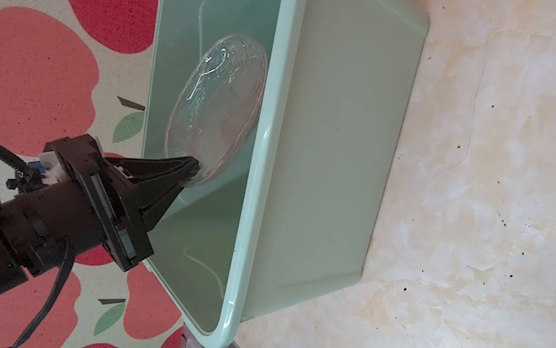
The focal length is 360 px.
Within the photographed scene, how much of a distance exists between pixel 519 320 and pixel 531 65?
0.686 feet

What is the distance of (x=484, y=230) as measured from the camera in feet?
0.991

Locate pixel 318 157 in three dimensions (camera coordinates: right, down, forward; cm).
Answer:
(3.7, -1.3, 31.1)

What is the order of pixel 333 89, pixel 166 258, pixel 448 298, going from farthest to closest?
pixel 166 258
pixel 448 298
pixel 333 89

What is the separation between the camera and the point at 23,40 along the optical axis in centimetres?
57.8

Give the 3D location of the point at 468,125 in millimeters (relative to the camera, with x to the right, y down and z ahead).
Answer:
(186, -45, 326)

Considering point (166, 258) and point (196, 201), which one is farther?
point (196, 201)

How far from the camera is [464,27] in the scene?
0.338m

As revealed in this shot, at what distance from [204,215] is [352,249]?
0.224 m

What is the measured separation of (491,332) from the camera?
0.940 feet

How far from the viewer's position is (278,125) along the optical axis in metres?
0.262

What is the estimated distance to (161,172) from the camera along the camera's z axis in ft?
1.224

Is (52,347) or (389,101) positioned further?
(52,347)

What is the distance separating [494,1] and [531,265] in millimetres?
229

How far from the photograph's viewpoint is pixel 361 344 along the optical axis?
41.0cm

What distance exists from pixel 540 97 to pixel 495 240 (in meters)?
0.122

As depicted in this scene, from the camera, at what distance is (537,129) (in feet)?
0.899

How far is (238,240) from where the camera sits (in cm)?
28.0

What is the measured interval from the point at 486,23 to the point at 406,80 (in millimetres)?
88

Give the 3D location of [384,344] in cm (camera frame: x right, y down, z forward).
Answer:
(12.3, 18.4, 38.3)

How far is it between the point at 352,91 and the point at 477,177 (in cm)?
14.2

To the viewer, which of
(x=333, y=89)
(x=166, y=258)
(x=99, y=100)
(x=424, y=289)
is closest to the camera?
(x=333, y=89)

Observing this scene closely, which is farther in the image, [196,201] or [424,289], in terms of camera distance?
[196,201]
